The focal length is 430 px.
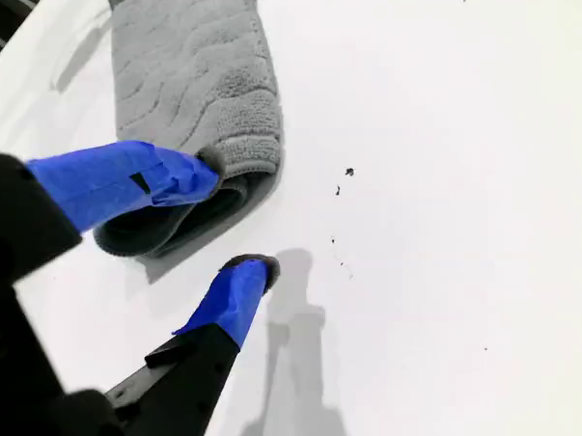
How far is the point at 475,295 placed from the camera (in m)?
0.130

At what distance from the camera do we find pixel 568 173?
0.128 m

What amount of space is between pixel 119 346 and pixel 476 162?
0.186m

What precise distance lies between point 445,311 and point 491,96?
0.075 meters

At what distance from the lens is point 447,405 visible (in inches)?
4.91

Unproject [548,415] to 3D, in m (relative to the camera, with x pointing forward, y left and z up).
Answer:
(0.111, -0.066, -0.051)

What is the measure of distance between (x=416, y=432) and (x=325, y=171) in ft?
0.336

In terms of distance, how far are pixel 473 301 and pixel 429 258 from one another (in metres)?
0.020

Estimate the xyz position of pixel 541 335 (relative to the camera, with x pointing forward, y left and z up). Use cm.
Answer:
(11.7, -6.8, -3.2)

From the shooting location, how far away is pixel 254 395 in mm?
166

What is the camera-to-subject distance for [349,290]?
6.18 inches

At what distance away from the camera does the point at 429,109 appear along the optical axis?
0.535ft

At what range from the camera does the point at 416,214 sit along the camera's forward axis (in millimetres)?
152

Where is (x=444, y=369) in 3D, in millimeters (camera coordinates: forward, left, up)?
(128, -45, -45)

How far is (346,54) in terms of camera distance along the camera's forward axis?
7.67 inches

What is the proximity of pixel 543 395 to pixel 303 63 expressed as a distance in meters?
0.166

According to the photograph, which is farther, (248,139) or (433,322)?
(248,139)

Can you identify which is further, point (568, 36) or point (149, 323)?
point (149, 323)

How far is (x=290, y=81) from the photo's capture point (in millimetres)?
211

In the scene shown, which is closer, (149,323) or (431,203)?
(431,203)
